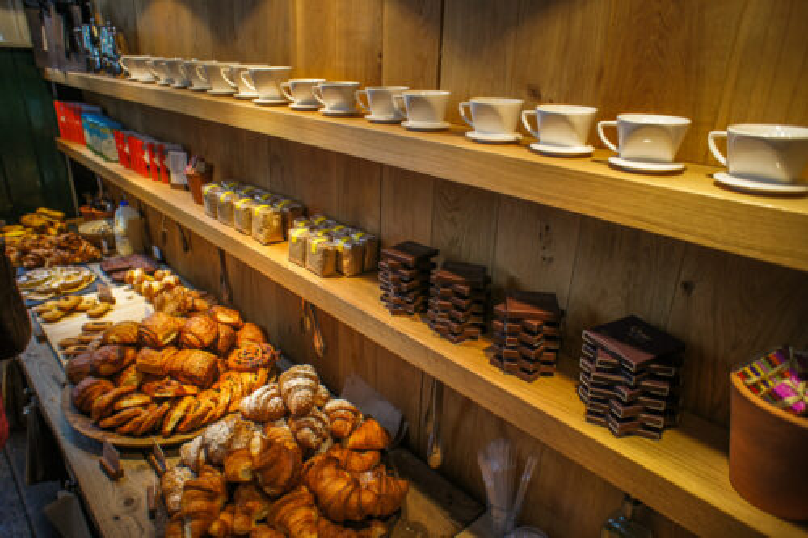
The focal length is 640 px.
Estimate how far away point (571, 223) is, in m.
1.242
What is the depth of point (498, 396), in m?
1.180
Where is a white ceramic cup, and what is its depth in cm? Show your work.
Pixel: (647, 136)
Edge pixels: (598, 134), (684, 136)
Size in the image = √((684 − 598)² + (136 − 134)²) = 86 px
Physical size ≈ 12.9 cm
Depth = focal length × physical size / size in the image = 640 × 12.9 / 86 = 96.0 cm
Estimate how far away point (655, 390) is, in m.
1.049
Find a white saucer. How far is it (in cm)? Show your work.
Pixel: (645, 165)
Edge pixels: (610, 162), (684, 168)
Size in the image = √((684 − 610)² + (168 − 162)²) = 74 px
Physical size ≈ 11.1 cm
Depth = focal length × physical size / size in the image = 640 × 11.1 / 74 = 96.0 cm
